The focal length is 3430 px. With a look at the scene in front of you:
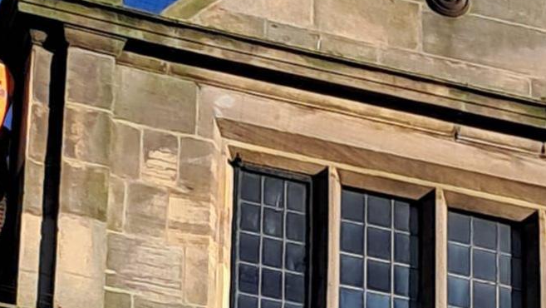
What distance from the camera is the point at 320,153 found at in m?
25.1

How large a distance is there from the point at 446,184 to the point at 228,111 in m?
1.74

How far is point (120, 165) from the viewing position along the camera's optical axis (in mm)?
24343

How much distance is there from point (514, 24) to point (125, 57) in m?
3.23

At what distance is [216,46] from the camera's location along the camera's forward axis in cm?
2491

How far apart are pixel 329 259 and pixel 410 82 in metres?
1.59

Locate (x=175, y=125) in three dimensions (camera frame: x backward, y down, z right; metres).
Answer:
(-24.67, -0.21, -0.70)

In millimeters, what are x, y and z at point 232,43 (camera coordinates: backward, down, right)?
(-24954, -801, -296)

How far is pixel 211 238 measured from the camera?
2432 centimetres

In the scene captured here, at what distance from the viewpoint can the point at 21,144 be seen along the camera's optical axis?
80.1 ft

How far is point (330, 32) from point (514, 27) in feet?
5.16

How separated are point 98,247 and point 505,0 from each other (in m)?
4.28

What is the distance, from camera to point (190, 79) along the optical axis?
81.7 ft

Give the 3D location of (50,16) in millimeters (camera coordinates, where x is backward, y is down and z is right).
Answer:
(-24615, -984, -1593)

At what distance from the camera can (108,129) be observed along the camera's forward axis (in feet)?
80.1

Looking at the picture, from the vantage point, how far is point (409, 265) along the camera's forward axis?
25026 mm

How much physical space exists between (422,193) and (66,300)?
3.15 m

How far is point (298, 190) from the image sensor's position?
25058 mm
